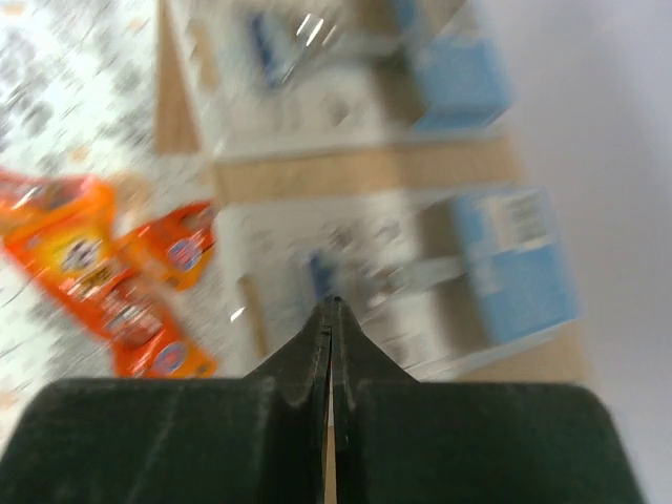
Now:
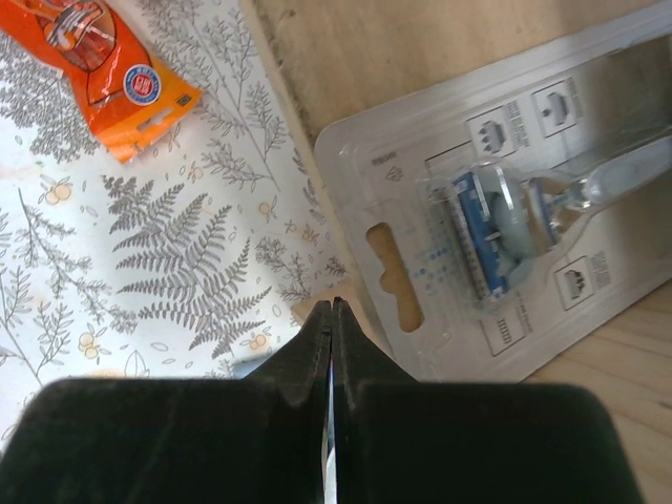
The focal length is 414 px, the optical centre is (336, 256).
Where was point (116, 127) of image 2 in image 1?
hidden
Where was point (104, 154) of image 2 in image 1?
hidden
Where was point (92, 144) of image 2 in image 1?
hidden
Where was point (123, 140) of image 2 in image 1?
hidden
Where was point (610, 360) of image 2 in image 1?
out of view
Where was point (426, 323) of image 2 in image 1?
out of view
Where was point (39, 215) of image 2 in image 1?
hidden
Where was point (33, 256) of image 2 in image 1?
out of view
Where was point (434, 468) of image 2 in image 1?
on the gripper
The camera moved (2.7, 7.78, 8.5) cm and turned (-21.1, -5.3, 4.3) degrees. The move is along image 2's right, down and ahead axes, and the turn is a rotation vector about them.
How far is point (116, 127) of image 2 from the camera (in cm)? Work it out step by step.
Match in image 1: hidden, so can't triangulate
Depth ≈ 26.4 cm
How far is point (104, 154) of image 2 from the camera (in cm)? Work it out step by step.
Match in image 1: hidden, so can't triangulate
Depth ≈ 28.7 cm
